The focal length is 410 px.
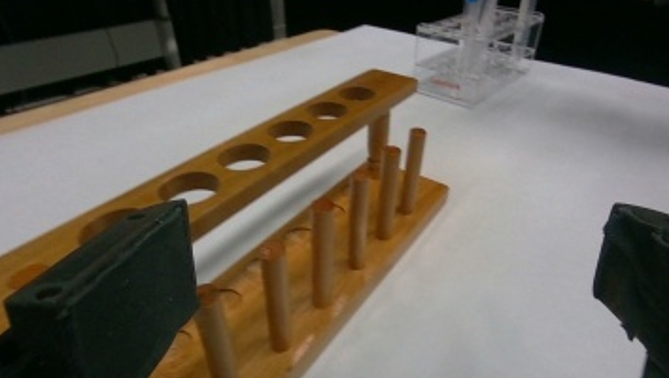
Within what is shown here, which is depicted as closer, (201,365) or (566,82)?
(201,365)

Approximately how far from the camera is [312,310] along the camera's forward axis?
196 mm

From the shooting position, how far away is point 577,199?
11.66 inches

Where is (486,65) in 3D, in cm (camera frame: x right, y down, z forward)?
(16.5, -13.4, 44.0)

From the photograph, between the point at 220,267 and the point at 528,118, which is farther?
the point at 528,118

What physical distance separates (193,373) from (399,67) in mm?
469

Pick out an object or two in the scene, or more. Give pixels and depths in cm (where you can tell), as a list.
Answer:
- white table (541, 191): 30.5 cm
- wooden test tube rack (274, 165): 17.5 cm
- clear plastic rack (475, 61)

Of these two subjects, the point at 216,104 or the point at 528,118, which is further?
the point at 216,104

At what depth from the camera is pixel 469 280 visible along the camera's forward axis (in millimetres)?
231

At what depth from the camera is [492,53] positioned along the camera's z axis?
1.439 feet

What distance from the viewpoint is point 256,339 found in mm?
183

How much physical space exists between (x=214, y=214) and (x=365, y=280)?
0.096m

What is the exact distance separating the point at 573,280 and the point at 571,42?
0.928 m

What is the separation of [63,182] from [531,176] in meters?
0.365

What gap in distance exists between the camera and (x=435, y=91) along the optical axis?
0.457 metres

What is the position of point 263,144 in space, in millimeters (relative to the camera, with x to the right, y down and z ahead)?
(-32, -20, 189)

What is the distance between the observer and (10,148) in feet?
1.204

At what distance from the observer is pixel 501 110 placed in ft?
1.416
